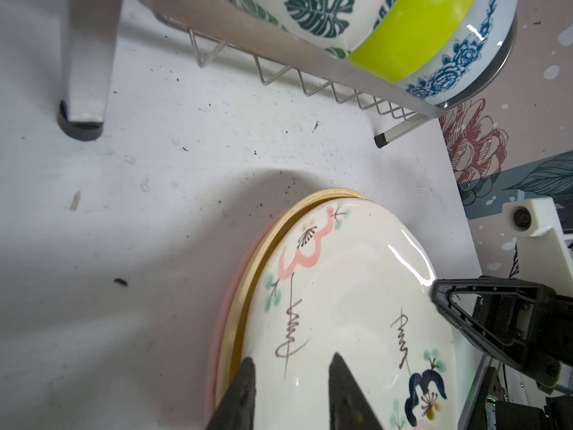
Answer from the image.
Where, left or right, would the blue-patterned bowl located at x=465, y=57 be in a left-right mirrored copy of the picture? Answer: left
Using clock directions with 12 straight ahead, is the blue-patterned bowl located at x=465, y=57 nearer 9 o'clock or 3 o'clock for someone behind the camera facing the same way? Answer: 3 o'clock
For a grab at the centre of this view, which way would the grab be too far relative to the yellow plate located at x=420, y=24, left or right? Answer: left
